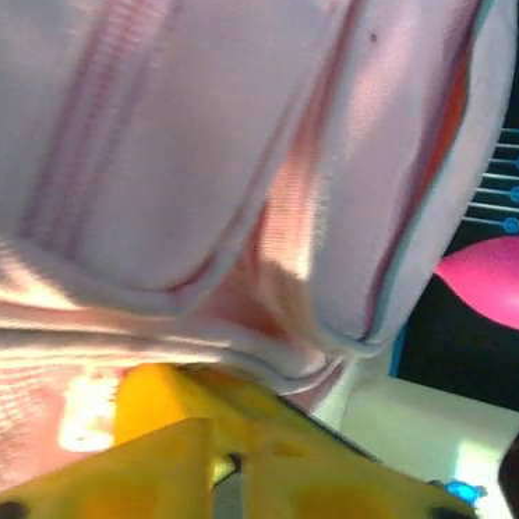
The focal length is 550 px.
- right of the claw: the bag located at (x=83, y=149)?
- no
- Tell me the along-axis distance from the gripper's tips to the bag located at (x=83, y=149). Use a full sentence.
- The remaining forward travel before the fingers are even with the bag located at (x=83, y=149) is 1.3 centimetres.
